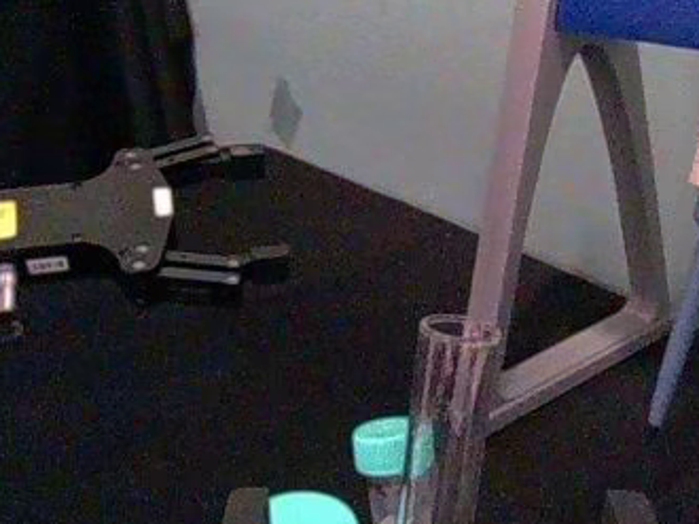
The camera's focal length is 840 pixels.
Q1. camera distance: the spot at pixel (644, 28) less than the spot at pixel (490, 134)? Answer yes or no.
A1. Yes

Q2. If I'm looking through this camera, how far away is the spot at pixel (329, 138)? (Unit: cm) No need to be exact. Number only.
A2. 83

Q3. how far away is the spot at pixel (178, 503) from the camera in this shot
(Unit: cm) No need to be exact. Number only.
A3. 41

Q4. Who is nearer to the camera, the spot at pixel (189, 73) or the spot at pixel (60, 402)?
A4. spot at pixel (60, 402)

